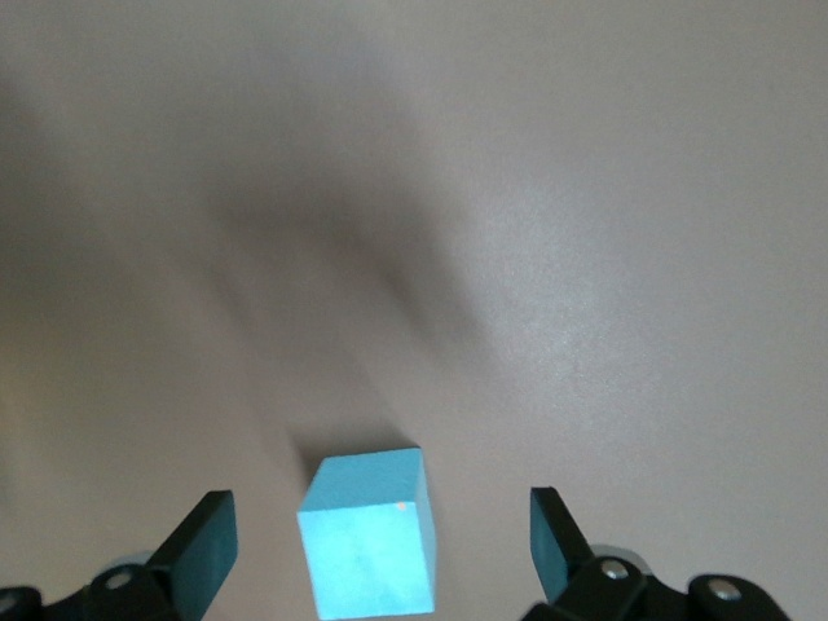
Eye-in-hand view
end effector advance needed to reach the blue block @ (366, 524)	0.073 meters
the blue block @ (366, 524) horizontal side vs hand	left
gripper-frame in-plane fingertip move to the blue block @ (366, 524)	0.013 meters to the left / 0.052 meters down
